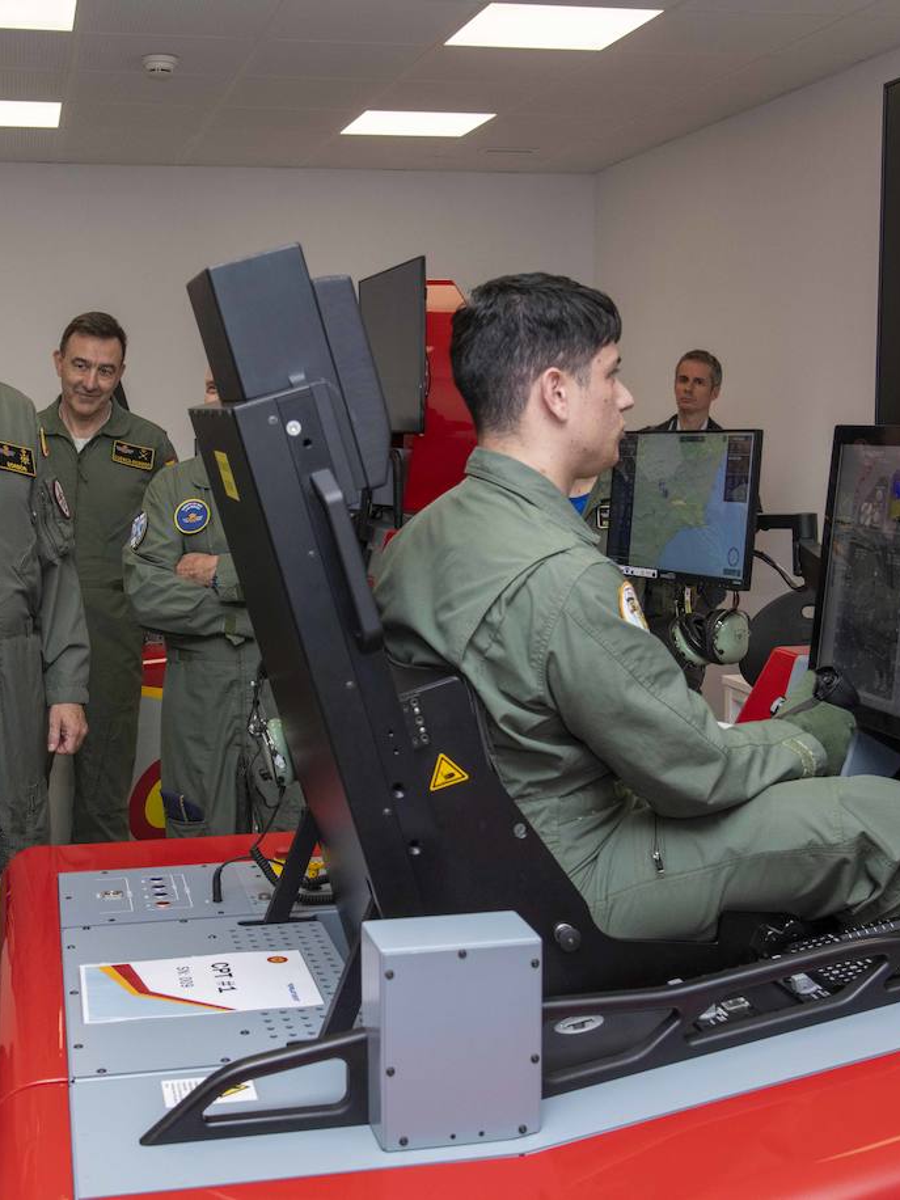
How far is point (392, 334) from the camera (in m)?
2.594
